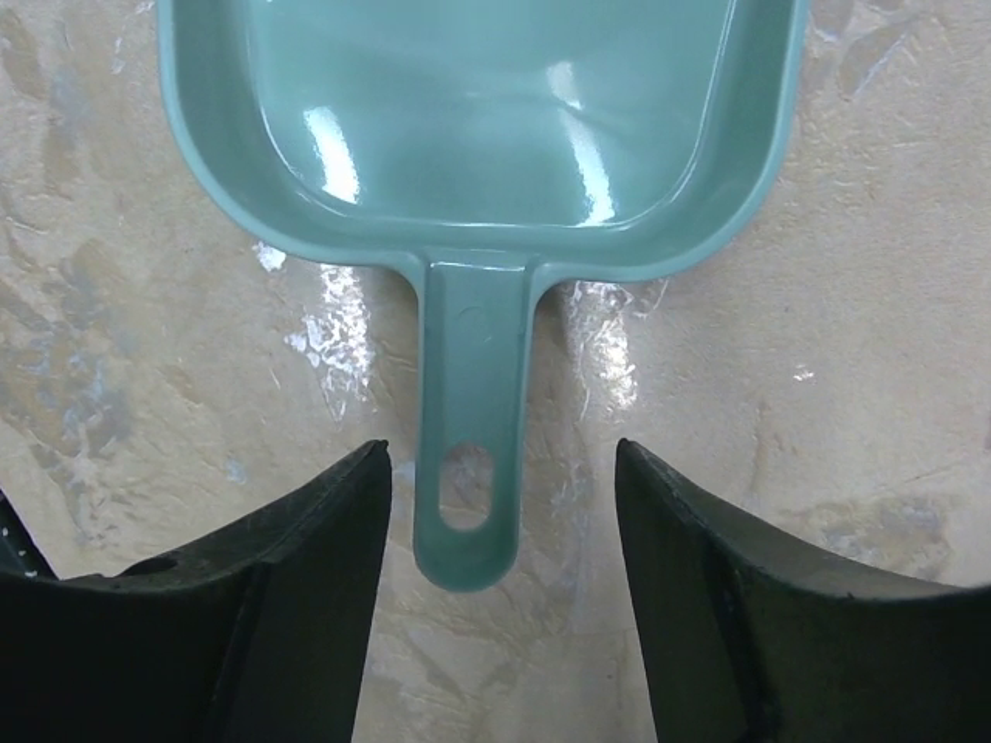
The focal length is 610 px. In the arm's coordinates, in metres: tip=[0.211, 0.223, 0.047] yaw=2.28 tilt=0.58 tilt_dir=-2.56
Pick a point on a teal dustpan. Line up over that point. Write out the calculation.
Teal dustpan: pixel (493, 150)
Going straight down, the gripper lands at: (500, 445)
Gap right in the picture ≈ 0.000 m
Gap up in the picture ≈ 0.072 m
Picture right, in the arm's axes = (cos(yaw), sin(yaw)) = (cos(2.28), sin(2.28)) = (-0.651, 0.759)
Picture up, in the arm's axes = (-sin(yaw), cos(yaw)) = (-0.759, -0.651)
Move = gap right * picture right + gap up * picture up = 0.000 * (-0.651, 0.759) + 0.072 * (-0.759, -0.651) = (-0.055, -0.047) m
New position = tip + move = (0.211, 0.223) + (-0.055, -0.047) = (0.156, 0.176) m
Distance to move = sqrt((-0.055)^2 + (-0.047)^2) = 0.072 m
Lined up before moving (within 0.02 m)? 0.072 >= 0.02, so no
